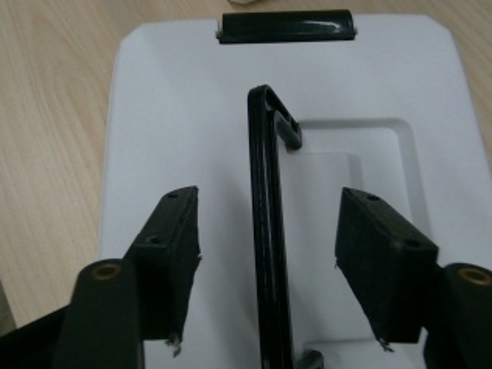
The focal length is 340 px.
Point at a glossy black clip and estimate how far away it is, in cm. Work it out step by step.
Pixel: (287, 25)
Opposite edges: (220, 29), (352, 24)
Apparent span = √((352 − 220)² + (29 − 24)²) = 132 px
Real span ≈ 6.8 cm
Distance = focal length × real span / apparent span = 340 × 6.8 / 132 = 17.5 cm
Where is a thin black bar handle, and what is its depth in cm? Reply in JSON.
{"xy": [263, 234], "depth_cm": 10.7}
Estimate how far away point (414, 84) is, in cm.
16.9
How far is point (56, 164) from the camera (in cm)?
18.4
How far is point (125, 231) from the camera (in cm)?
15.1
